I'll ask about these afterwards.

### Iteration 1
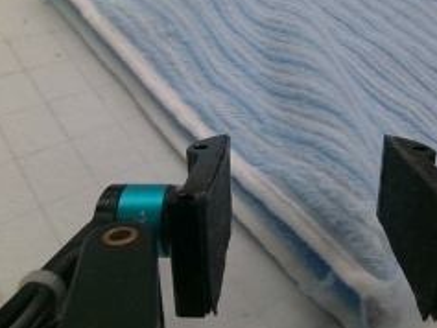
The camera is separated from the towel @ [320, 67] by 0.20 meters.
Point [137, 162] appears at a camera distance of 0.16 meters.
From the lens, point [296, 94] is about 0.19 meters away.
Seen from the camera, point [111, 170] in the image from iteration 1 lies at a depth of 0.16 meters.

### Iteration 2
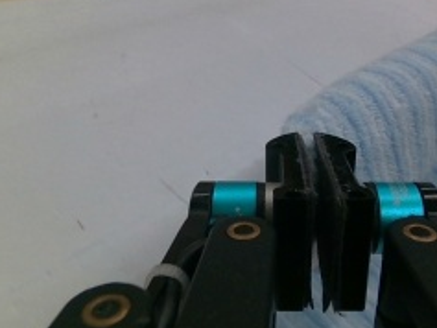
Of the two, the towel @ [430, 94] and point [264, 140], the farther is point [264, 140].
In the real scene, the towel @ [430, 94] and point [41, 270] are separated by 0.18 meters, point to point.
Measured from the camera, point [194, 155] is 0.22 meters away.
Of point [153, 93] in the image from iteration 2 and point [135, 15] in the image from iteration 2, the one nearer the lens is point [153, 93] in the image from iteration 2.
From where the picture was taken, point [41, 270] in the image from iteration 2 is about 0.17 meters away.
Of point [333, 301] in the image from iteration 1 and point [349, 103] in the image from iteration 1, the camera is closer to point [333, 301] in the image from iteration 1.
